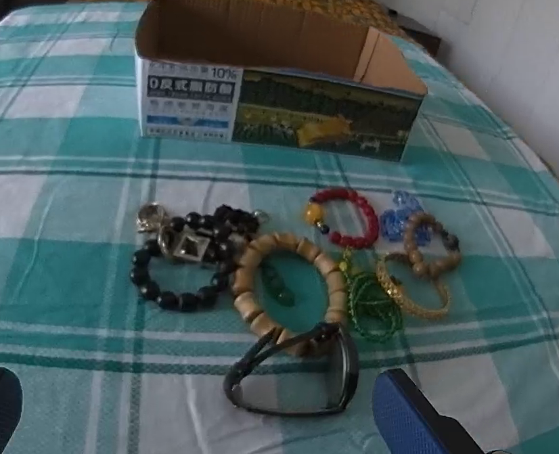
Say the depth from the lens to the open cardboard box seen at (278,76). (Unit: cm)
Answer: 35.0 centimeters.
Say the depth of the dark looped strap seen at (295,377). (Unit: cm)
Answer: 23.5 centimeters.
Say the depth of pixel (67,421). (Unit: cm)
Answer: 17.8 centimeters.
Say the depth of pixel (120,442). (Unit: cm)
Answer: 17.9 centimeters.
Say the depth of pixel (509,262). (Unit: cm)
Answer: 37.2 centimeters.
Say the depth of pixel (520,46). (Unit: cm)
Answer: 202.8 centimeters.
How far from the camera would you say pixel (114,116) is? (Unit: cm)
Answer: 39.2 centimeters.
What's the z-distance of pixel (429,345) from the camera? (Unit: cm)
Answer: 27.6 centimeters.
